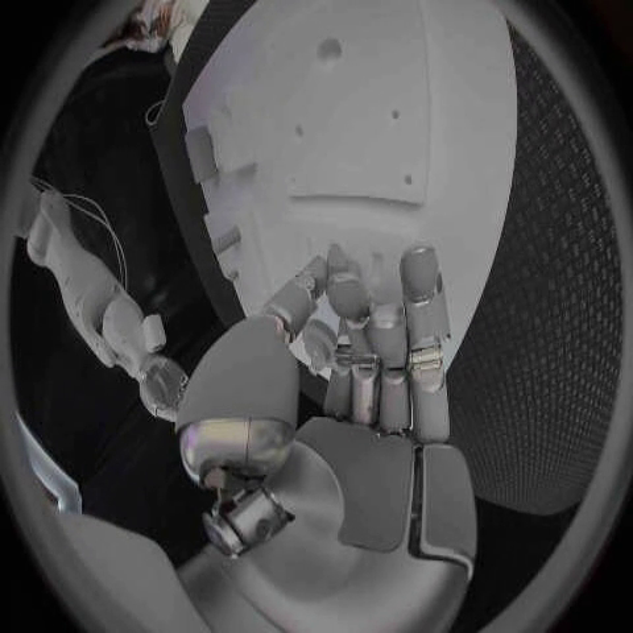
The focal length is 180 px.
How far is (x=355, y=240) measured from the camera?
0.417ft

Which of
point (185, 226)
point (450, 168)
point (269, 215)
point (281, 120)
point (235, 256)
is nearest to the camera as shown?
point (450, 168)

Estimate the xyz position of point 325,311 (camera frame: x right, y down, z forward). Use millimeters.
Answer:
(7, -4, 203)

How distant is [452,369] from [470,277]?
0.078 metres

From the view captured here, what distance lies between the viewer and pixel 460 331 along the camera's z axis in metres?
0.112

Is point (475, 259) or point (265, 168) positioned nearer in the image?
point (475, 259)

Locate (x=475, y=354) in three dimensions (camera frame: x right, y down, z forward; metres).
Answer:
(0.131, 0.025, 0.113)

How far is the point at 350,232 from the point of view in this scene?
4.96 inches

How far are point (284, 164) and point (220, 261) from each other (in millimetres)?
240

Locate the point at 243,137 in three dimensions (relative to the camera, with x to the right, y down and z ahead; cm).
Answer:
(-7.1, -13.5, 12.7)

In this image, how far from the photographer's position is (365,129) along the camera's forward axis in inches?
3.20

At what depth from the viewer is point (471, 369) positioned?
0.400 feet

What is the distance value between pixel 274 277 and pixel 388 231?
6.32 inches

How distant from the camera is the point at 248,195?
7.18 inches

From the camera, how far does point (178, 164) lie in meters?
0.267

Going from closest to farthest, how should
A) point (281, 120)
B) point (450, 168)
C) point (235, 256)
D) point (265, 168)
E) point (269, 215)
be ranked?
point (450, 168), point (281, 120), point (265, 168), point (269, 215), point (235, 256)

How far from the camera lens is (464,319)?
106 millimetres

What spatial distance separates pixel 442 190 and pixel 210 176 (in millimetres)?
254

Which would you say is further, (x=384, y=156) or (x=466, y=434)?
(x=466, y=434)

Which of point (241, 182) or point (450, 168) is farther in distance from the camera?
point (241, 182)

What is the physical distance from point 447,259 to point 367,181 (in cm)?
6.6

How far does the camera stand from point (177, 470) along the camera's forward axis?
622mm

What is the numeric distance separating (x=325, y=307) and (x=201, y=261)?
472mm
